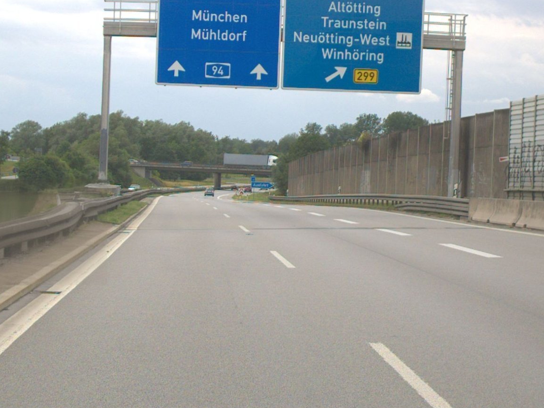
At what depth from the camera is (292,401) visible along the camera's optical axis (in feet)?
36.2

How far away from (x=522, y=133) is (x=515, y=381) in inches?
2002

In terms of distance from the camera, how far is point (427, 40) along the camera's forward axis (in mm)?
68818

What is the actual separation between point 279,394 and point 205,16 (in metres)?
57.6

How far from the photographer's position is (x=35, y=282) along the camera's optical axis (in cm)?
2099

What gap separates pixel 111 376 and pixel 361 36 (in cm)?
5720

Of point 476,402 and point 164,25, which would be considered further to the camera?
point 164,25

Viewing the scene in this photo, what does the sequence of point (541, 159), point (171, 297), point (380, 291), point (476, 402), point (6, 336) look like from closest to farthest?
point (476, 402) < point (6, 336) < point (171, 297) < point (380, 291) < point (541, 159)

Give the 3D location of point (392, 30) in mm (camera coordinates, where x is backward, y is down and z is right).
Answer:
(-68707, -7319, 5106)

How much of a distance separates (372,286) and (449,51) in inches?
1871

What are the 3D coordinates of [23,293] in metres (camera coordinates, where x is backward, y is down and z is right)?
(-19.05, 1.06, -2.94)

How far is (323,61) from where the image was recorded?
2702 inches

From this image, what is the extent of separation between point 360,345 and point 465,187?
5484cm

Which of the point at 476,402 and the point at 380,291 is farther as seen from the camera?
the point at 380,291

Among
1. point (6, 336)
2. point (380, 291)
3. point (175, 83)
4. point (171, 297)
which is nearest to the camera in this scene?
point (6, 336)

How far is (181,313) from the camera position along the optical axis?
17936 millimetres

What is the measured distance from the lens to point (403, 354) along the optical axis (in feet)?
46.1

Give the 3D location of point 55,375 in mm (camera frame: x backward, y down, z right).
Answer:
(-12238, 1297, -1650)

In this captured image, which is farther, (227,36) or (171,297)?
(227,36)

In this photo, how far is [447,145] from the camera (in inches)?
3113

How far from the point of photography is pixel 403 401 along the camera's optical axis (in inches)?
437

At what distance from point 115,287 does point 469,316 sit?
231 inches

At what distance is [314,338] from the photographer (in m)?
15.3
